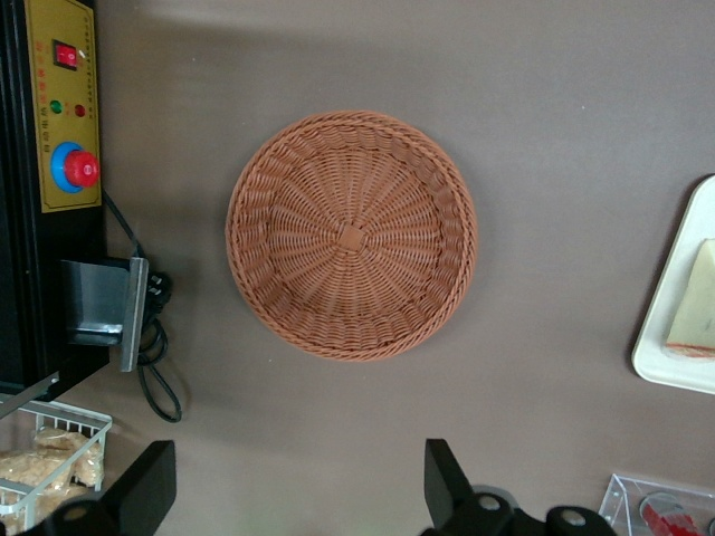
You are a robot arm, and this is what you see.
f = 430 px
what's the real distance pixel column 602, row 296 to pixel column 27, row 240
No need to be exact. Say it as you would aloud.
six hundred sixty-eight millimetres

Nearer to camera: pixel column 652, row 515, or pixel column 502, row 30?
pixel column 502, row 30

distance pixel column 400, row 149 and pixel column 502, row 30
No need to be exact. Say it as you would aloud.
one hundred seventy-four millimetres

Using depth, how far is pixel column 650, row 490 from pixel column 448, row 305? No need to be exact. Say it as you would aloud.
four hundred seven millimetres

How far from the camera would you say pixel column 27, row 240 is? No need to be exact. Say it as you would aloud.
four hundred sixty-one millimetres

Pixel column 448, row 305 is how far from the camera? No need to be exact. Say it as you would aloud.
five hundred seven millimetres

